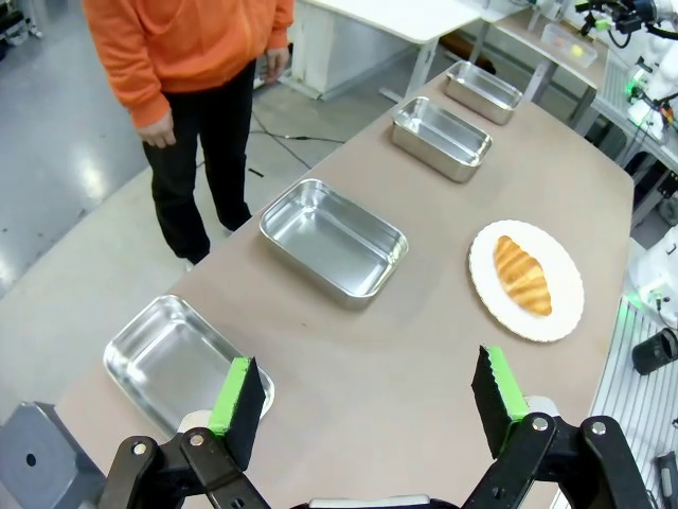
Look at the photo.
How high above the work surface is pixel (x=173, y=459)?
~34.8 cm
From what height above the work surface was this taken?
~46.2 cm
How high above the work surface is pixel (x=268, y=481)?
~0.0 cm
